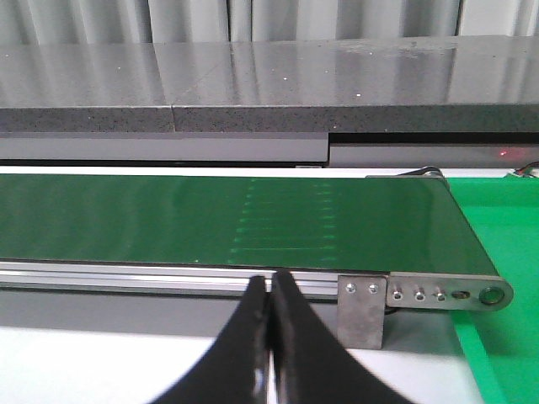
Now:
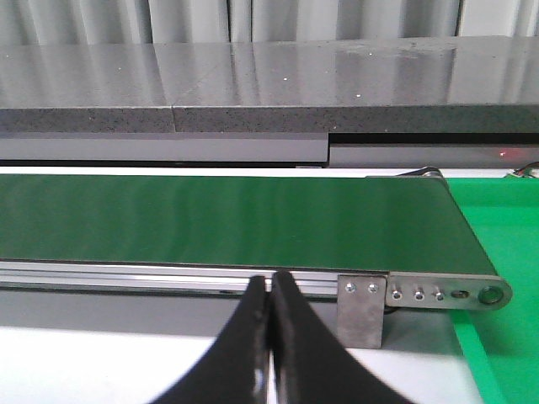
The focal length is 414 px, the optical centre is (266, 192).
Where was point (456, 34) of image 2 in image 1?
[456, 34]
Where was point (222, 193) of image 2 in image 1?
[222, 193]
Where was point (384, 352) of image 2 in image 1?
[385, 352]
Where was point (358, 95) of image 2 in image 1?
[358, 95]
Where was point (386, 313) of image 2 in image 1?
[386, 314]
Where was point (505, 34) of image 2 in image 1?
[505, 33]
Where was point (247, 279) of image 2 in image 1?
[247, 279]
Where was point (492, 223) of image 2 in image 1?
[492, 223]
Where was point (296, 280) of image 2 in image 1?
[297, 281]
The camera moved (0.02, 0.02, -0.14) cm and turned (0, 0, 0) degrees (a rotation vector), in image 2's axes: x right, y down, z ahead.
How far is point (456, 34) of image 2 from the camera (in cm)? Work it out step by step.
Match in image 1: (456, 34)
Lens distortion: small
Without the rotation = (456, 34) rotated by (0, 0, 0) degrees = (456, 34)
Disparity in x = 456 - 456 = 0 px, too small to triangulate
Estimated depth ≈ 110.8 cm
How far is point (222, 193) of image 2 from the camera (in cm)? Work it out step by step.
Match in image 1: (222, 193)
Lens distortion: small
Without the rotation = (222, 193) rotated by (0, 0, 0) degrees = (222, 193)
Disparity in x = 222 - 222 = 0 px, too small to triangulate
Estimated depth ≈ 40.3 cm
